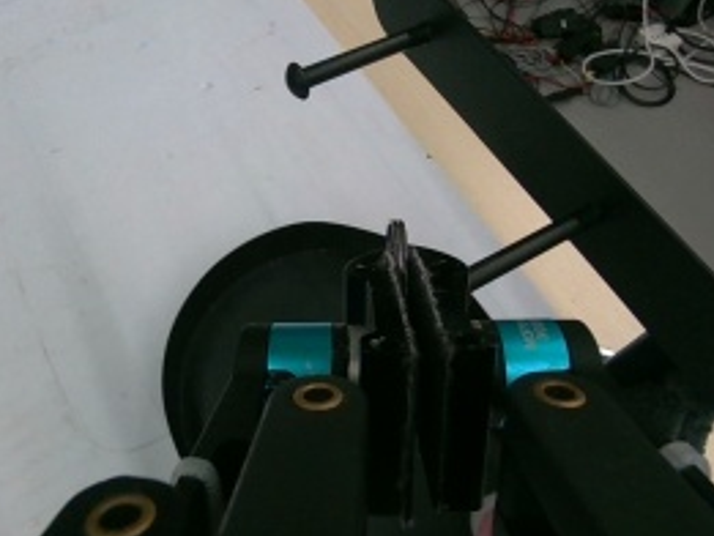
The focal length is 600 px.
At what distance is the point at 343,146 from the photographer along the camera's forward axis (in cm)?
37.1

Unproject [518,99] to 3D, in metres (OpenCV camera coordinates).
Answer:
(0.038, -0.039, 0.141)

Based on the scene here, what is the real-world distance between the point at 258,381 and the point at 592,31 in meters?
1.490

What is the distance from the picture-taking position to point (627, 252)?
132 mm

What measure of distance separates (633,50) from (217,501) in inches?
60.18

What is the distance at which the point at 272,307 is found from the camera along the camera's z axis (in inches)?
12.49

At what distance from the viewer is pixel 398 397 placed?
83mm

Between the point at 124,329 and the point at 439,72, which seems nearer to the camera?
the point at 439,72

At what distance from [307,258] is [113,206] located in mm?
120

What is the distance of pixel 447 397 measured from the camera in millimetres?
82

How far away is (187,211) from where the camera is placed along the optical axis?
0.344 meters

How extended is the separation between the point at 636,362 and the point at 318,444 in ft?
0.392

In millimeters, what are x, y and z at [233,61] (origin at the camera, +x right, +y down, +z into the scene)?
(-83, -139, 399)

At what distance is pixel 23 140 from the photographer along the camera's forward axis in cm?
36.1

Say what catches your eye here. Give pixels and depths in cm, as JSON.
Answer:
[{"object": "tray", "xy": [206, 321], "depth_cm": 31.0}]

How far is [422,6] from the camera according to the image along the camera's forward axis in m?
0.157

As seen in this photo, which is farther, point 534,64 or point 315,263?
point 534,64

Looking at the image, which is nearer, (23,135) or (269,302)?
(269,302)
